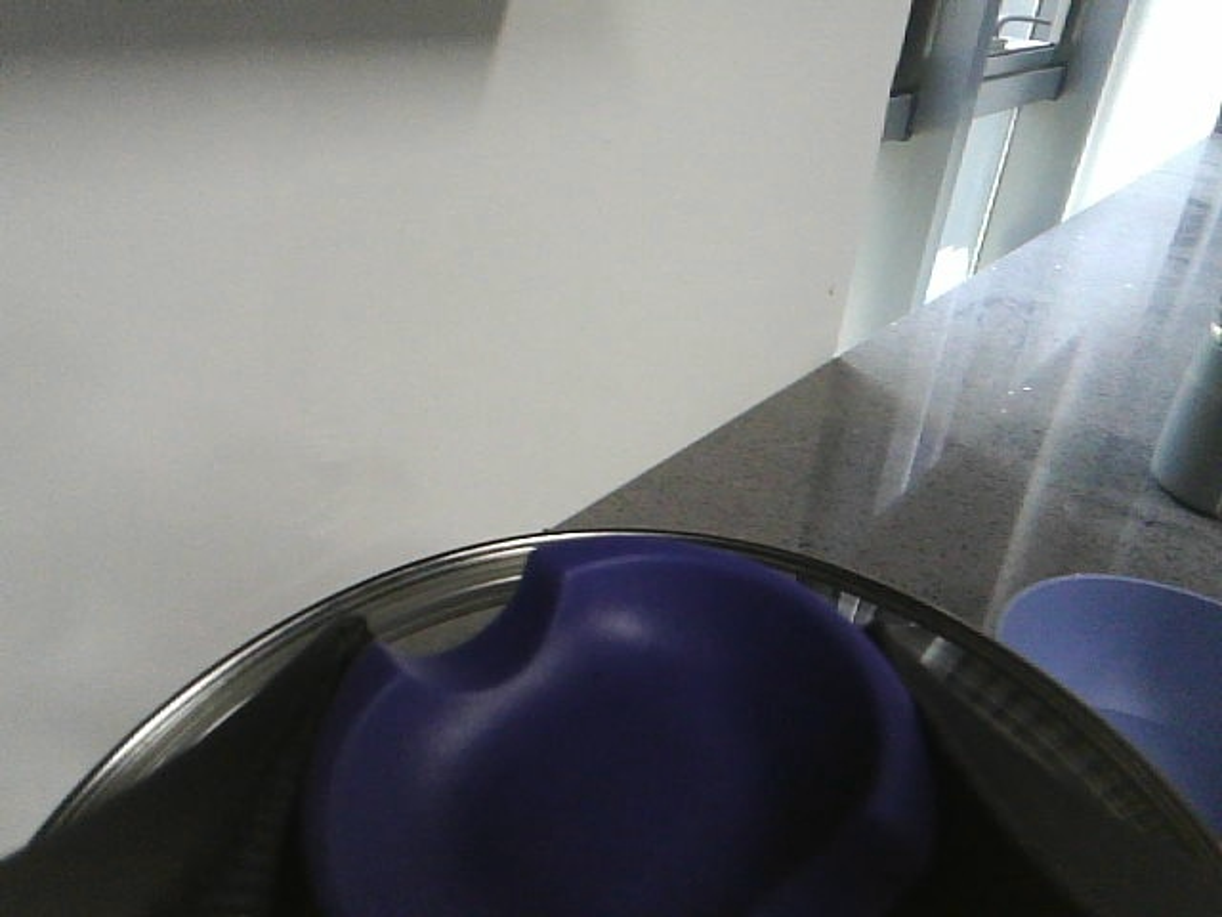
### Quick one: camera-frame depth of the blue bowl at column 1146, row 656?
About 43 centimeters.

